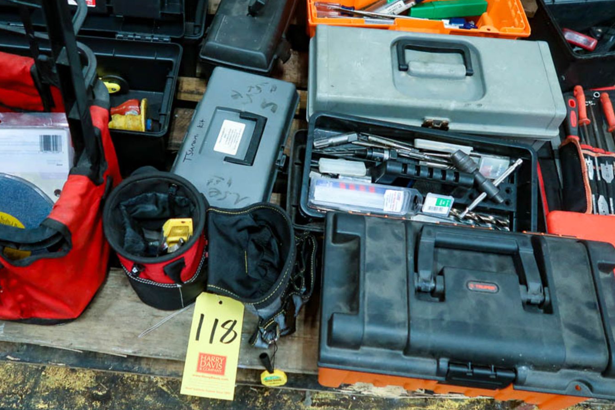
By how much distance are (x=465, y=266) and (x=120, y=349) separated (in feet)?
2.46

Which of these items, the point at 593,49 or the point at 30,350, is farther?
the point at 593,49

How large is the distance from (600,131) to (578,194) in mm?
286

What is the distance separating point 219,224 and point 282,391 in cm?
59

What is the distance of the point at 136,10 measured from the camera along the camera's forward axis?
57.1 inches

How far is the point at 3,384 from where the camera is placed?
145 cm

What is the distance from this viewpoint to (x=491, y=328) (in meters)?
1.02

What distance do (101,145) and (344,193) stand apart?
56 cm

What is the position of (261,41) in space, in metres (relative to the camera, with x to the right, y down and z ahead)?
(-0.12, -0.43, 1.48)

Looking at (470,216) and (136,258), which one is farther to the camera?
(470,216)

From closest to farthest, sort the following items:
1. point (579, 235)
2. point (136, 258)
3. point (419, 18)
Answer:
point (136, 258)
point (579, 235)
point (419, 18)

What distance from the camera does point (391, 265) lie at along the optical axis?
1074mm

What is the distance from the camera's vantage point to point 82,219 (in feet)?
3.44

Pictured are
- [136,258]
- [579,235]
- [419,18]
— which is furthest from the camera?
[419,18]

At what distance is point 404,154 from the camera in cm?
137

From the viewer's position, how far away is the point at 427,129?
4.46ft

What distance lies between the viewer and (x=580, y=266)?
1112mm

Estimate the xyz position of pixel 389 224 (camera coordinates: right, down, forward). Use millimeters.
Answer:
(157, 37, 1123)

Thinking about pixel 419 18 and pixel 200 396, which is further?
pixel 419 18

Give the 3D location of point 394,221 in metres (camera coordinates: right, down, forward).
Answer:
(0.17, 0.03, 1.13)

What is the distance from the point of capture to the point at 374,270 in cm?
107

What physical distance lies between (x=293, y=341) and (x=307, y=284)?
0.48 feet

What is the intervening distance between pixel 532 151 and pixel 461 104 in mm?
198
